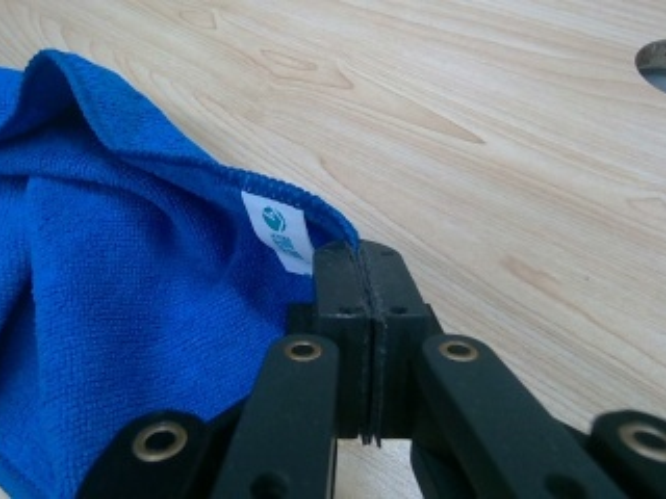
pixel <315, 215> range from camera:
11.4 cm
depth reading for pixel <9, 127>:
18.4 cm
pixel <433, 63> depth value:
24.2 cm
